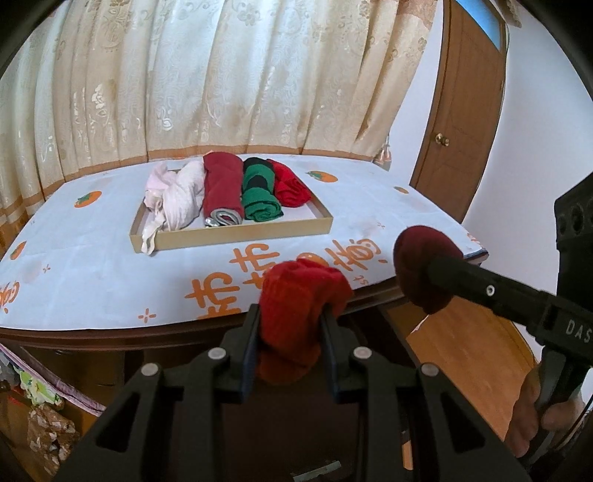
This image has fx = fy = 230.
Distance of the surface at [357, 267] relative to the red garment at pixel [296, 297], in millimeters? It's about 228mm.
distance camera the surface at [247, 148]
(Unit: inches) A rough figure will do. Close to 26in.
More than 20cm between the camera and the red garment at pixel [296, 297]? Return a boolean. False
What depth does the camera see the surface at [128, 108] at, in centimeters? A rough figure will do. 42cm, roughly.
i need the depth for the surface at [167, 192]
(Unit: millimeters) Depth: 298mm.
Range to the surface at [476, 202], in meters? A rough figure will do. 1.33m from the camera.
